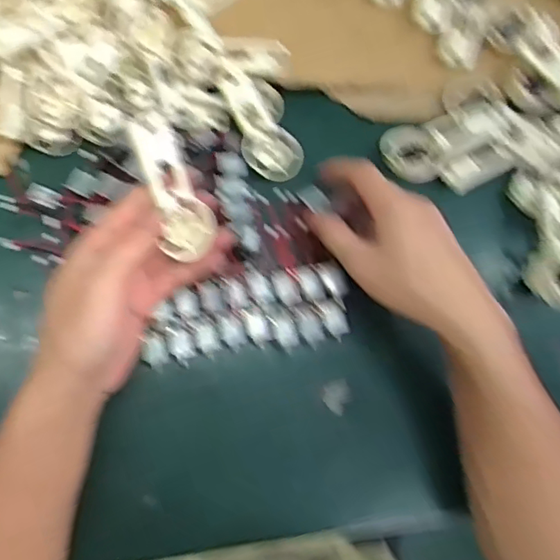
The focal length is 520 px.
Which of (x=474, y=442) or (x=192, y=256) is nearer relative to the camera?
(x=192, y=256)

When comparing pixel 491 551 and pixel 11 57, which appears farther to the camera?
pixel 491 551

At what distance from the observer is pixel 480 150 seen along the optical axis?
0.472 meters

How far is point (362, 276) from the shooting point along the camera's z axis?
389mm

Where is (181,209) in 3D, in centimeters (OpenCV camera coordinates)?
(-6.4, -4.5, 32.5)

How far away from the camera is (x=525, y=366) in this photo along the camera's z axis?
0.380 metres

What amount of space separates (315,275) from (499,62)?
0.251 metres

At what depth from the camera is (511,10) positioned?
18.45 inches

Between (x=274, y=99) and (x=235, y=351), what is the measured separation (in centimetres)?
20.9

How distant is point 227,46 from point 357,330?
25.5 cm

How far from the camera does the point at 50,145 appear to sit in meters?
0.391

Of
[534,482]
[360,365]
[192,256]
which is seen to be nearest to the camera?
[192,256]

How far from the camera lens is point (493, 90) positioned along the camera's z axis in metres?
0.470

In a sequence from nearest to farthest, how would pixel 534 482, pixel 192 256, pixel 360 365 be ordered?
pixel 192 256 → pixel 534 482 → pixel 360 365

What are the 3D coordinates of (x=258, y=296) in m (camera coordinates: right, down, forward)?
(-0.020, 0.011, 0.416)

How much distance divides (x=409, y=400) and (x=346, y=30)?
31.5cm

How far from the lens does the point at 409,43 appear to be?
1.533ft

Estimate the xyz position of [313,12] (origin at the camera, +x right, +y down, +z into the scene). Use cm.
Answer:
(3.1, -24.6, 46.0)

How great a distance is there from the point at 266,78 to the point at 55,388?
297 mm

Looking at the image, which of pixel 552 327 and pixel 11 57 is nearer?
pixel 11 57

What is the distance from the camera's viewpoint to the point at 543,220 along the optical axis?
471mm

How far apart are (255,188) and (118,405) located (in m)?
0.198

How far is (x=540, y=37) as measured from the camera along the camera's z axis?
18.67 inches
